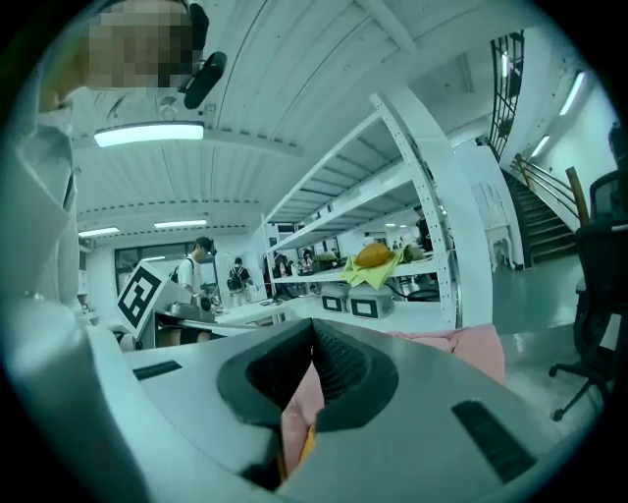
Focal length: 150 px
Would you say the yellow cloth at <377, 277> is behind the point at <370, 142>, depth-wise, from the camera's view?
No.
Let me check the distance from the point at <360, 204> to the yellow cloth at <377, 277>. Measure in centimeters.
41.8 centimeters.
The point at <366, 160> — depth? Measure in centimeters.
106.4 centimeters.
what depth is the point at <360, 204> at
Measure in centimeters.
81.5 centimeters.
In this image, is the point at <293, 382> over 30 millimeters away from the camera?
Yes.
